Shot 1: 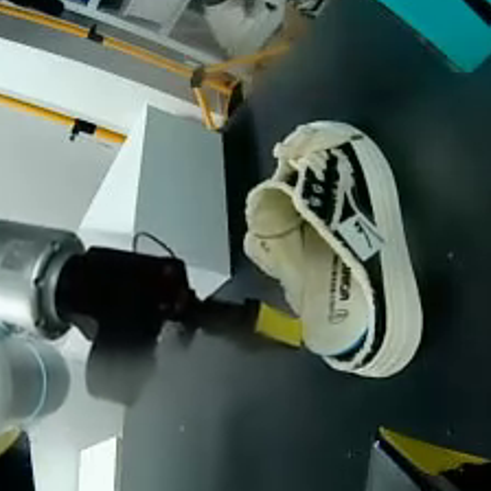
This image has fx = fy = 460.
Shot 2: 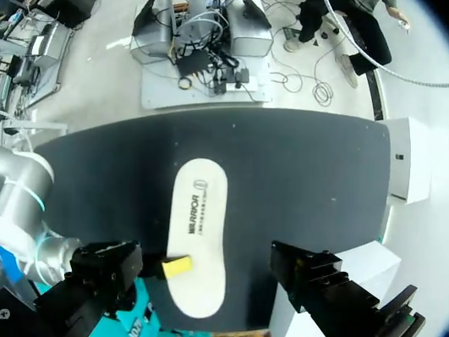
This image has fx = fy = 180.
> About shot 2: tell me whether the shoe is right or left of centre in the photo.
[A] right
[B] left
A
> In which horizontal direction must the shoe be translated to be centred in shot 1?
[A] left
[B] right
A
